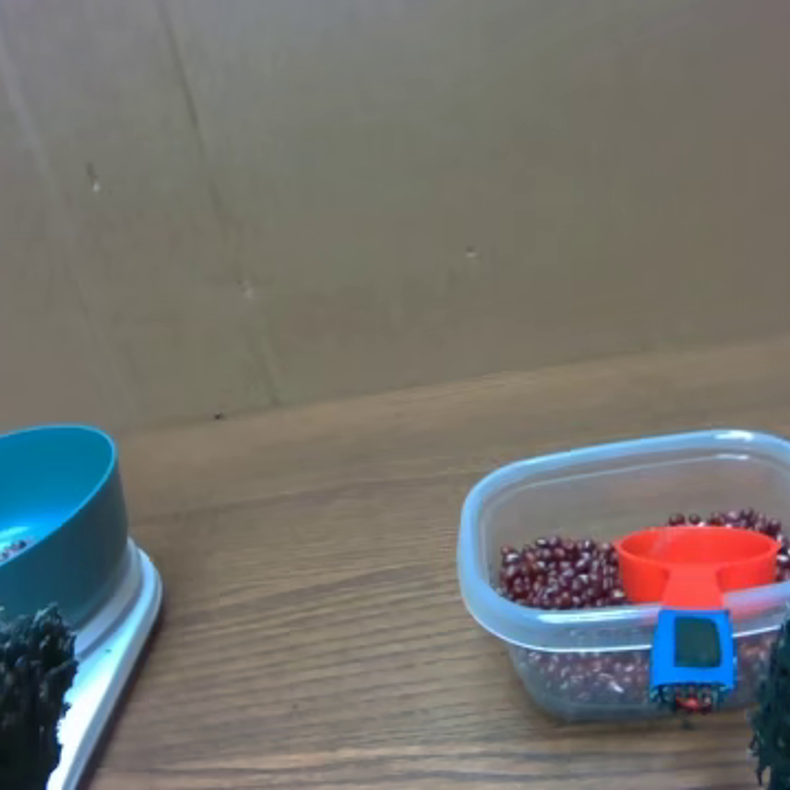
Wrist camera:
how much left or right till im lined up with the bright orange-red plastic scoop at (690, 571) Right 9.7 centimetres
Is the blue bowl at (23, 486) on the gripper's right or left side? Left
Can you tell how far the bright orange-red plastic scoop at (690, 571) is from the camera? 26.3 centimetres
